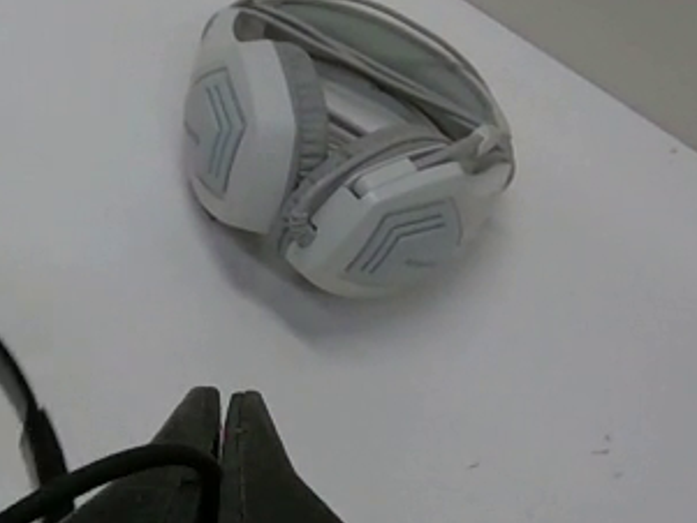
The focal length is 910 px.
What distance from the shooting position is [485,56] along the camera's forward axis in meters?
0.678

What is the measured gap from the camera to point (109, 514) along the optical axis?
0.089 metres

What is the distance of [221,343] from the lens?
45.9 centimetres

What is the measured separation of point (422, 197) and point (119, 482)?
352 millimetres

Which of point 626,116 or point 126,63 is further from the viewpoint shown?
point 626,116

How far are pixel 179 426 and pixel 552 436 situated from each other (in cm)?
40.9

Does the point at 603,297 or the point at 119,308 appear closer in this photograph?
the point at 119,308

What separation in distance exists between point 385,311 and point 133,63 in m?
0.216

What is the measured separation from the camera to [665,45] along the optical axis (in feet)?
2.173

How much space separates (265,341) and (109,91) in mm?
183

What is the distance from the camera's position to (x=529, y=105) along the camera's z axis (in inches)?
26.07

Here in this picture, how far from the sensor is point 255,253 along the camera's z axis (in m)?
0.499

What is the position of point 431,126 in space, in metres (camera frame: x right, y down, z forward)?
(0.048, -0.080, 0.550)

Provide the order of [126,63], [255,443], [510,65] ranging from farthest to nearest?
1. [510,65]
2. [126,63]
3. [255,443]

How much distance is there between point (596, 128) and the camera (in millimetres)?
675

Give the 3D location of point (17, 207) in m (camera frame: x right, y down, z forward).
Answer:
(-0.173, -0.029, 0.461)

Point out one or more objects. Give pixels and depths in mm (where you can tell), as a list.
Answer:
- white headset (343, 172): 426 mm
- cable (89, 487)

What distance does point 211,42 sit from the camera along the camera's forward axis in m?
0.491
